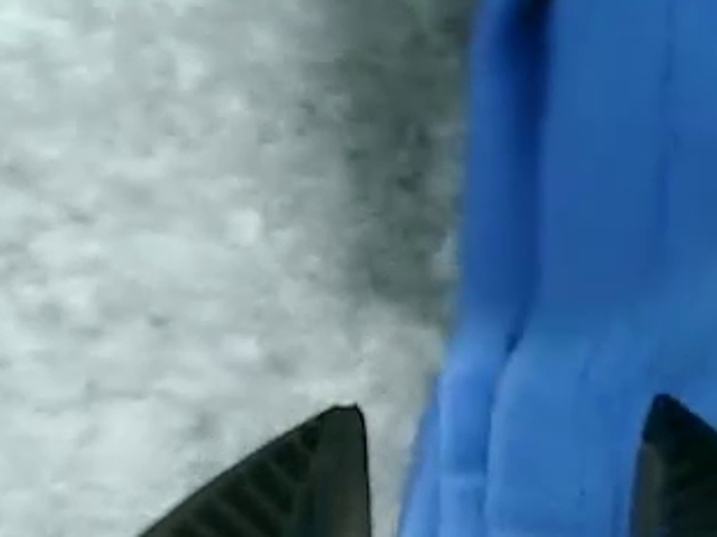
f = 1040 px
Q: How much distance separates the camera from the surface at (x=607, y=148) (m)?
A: 0.110m
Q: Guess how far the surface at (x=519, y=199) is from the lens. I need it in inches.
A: 4.6in
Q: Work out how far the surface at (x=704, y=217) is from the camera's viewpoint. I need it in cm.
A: 11.5cm
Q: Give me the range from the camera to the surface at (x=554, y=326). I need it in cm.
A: 12.0cm
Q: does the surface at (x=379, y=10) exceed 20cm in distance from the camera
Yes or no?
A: no
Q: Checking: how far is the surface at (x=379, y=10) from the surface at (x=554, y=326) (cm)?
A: 4.1cm
